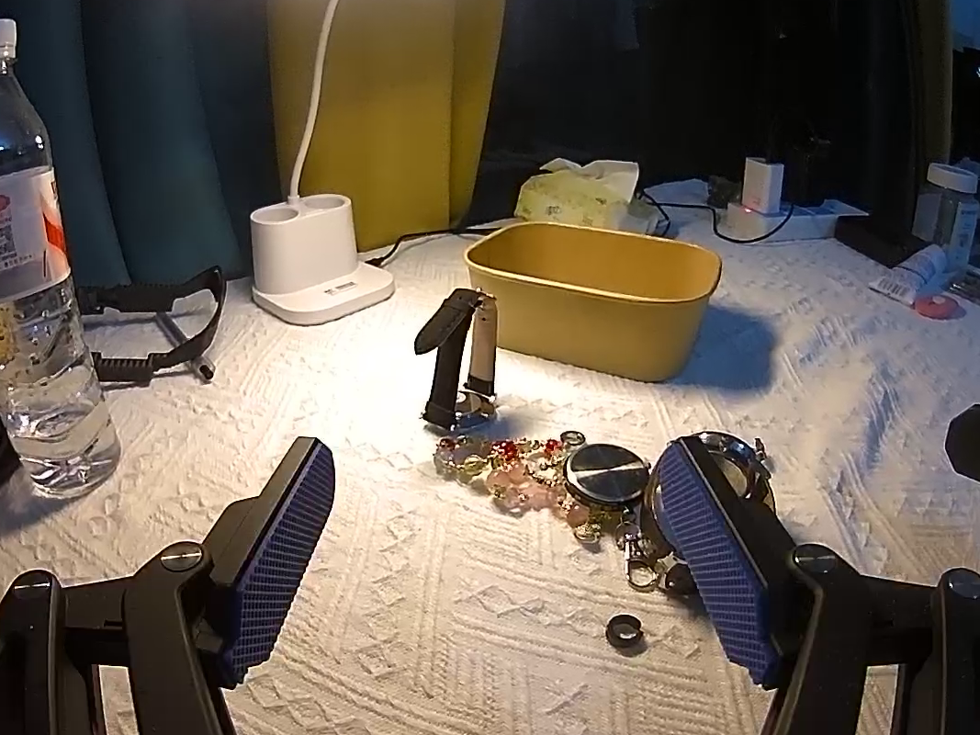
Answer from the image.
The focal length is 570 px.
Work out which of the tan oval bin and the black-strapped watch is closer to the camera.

The tan oval bin

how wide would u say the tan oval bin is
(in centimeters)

Around 14.5 cm

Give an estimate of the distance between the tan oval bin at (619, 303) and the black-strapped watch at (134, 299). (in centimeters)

Around 36.4 cm

